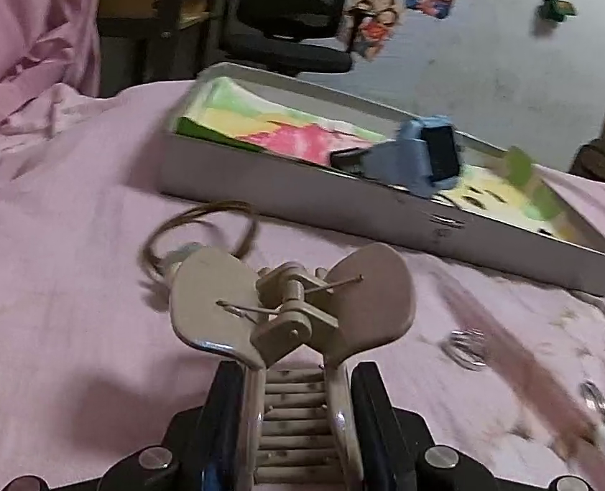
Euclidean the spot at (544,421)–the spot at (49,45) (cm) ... 94.4
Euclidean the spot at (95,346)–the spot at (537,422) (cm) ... 15.2
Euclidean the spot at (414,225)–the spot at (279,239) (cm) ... 8.0
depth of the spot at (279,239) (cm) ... 21.8
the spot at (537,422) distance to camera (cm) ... 13.3
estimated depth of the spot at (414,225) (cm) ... 24.4
